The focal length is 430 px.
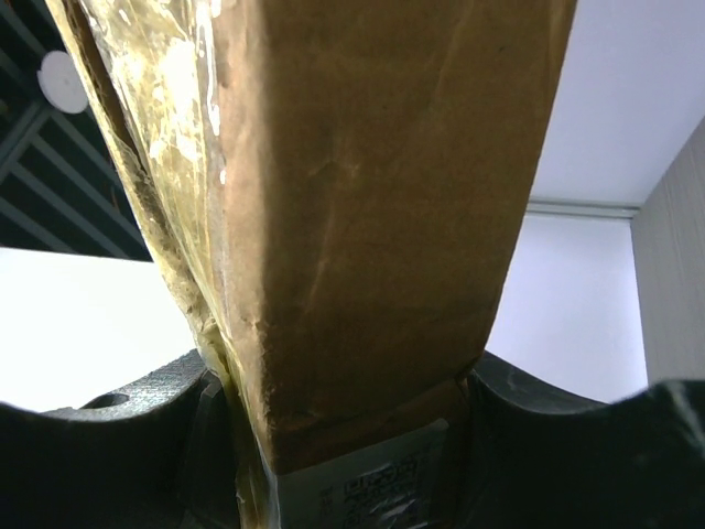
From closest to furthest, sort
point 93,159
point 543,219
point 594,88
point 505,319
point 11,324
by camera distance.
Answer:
point 594,88, point 505,319, point 543,219, point 11,324, point 93,159

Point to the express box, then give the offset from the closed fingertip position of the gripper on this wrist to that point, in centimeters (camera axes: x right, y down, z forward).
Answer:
(364, 220), offset (0.5, -2.5, -8.3)

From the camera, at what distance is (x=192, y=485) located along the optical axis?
0.247 ft

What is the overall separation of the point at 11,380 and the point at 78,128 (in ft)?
5.061

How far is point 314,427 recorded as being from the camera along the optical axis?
3.11 inches

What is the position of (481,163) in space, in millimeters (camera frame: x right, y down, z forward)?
(21, -17, 69)

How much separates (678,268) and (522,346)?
0.267 meters

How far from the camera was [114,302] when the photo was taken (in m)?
1.038

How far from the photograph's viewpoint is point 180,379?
85mm

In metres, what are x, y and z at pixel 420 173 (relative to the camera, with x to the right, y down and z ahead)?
(0.010, -0.014, 0.066)

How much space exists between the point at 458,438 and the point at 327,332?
44 mm

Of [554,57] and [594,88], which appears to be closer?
[554,57]

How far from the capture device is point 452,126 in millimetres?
65

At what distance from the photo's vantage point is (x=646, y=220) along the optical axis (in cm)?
75.4

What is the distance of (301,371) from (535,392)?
0.138 ft

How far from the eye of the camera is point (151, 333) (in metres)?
0.976

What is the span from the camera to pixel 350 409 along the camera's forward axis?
0.264 feet

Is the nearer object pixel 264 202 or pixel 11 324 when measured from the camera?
pixel 264 202
